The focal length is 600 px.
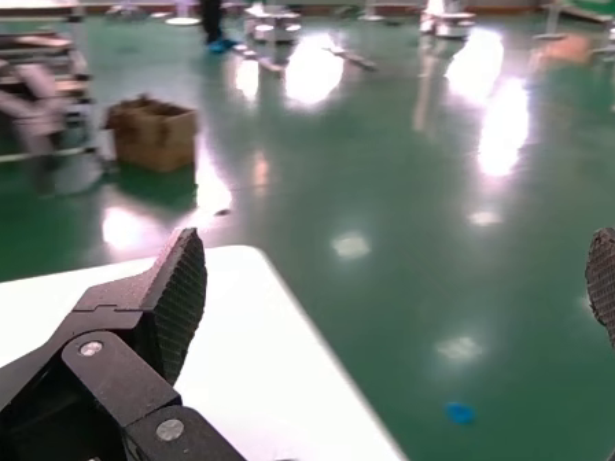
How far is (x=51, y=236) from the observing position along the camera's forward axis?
2478 millimetres

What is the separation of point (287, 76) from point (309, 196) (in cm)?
235.5

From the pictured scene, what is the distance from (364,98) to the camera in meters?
4.512

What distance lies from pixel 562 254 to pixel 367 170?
1149 millimetres

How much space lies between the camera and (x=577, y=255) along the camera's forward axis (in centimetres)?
252.8

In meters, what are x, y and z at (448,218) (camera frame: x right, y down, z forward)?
(0.666, -0.057, 2.785)

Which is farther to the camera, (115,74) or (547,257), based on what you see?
(115,74)

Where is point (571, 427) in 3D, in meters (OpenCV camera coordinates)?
(0.757, 0.564, 1.669)

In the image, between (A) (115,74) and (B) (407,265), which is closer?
(B) (407,265)

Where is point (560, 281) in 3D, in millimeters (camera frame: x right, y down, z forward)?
(1021, 207, 2342)

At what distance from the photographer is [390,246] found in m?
2.530

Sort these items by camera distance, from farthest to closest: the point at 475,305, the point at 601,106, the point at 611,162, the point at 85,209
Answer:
1. the point at 601,106
2. the point at 611,162
3. the point at 85,209
4. the point at 475,305

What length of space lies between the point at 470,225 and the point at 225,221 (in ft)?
3.652

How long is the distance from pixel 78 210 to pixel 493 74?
4167 millimetres

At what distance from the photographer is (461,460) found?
1.557 m

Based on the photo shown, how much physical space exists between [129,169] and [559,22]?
7977 millimetres

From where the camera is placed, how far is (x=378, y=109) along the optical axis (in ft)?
14.080

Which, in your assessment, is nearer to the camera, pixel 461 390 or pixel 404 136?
pixel 461 390

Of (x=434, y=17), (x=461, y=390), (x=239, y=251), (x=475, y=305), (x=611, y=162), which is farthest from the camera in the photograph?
(x=434, y=17)

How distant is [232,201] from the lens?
283.0 centimetres

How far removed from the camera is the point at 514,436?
1.630 m

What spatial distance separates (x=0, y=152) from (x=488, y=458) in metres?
2.765

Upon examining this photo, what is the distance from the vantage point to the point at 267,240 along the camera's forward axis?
2530 millimetres
